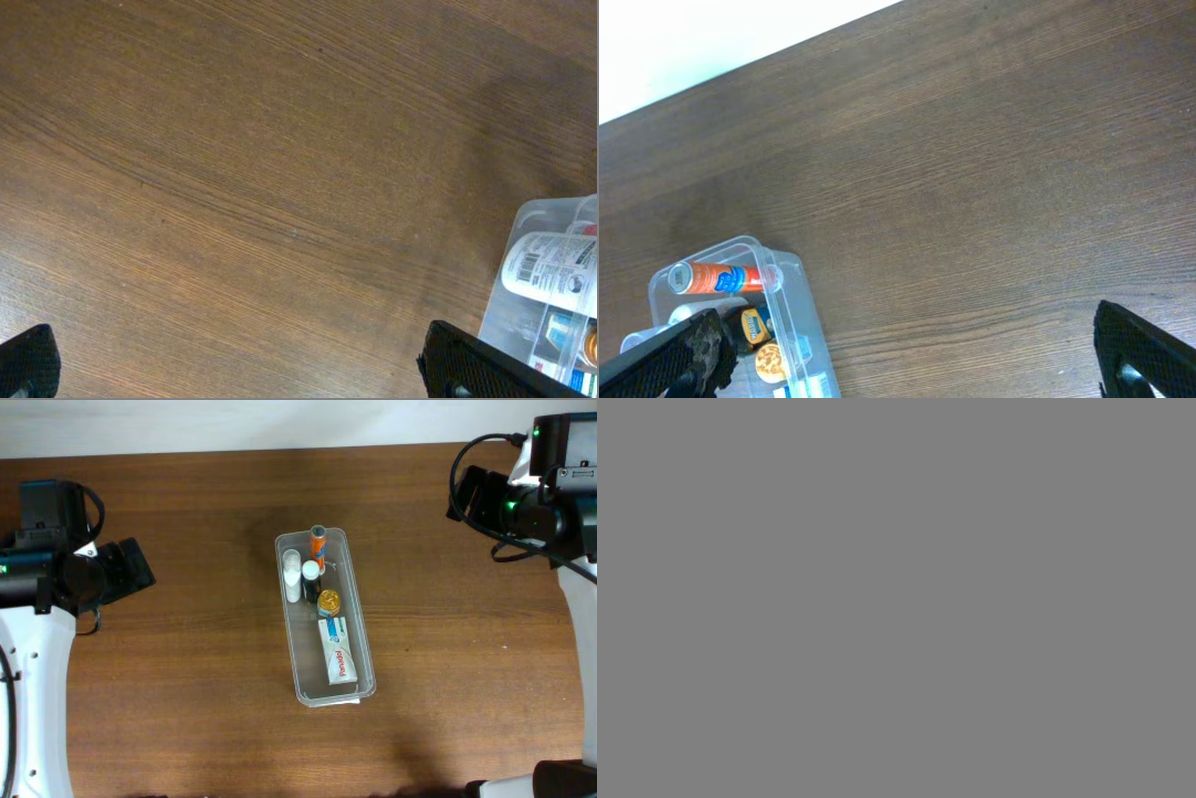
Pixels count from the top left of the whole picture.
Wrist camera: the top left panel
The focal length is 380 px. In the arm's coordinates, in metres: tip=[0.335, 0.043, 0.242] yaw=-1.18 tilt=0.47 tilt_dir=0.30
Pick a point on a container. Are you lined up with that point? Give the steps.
Container: pixel (545, 215)
Going straight down, the gripper lands at: (229, 249)
Error right in the picture ≈ 0.285 m
Error up in the picture ≈ 0.035 m
Picture right, in the arm's axes = (cos(yaw), sin(yaw)) = (cos(-1.18), sin(-1.18)) = (0.381, -0.925)
Picture up, in the arm's axes = (-sin(yaw), cos(yaw)) = (0.925, 0.381)
Move = error right · picture right + error up · picture up = 0.285 · (0.381, -0.925) + 0.035 · (0.925, 0.381) = (0.141, -0.250) m
Goal = tip + move = (0.335, 0.043) + (0.141, -0.250) = (0.476, -0.207) m
Distance to move = √(0.141² + (-0.250)²) = 0.287 m
Lined up (within 0.02 m)? 0.287 ≥ 0.02, so no
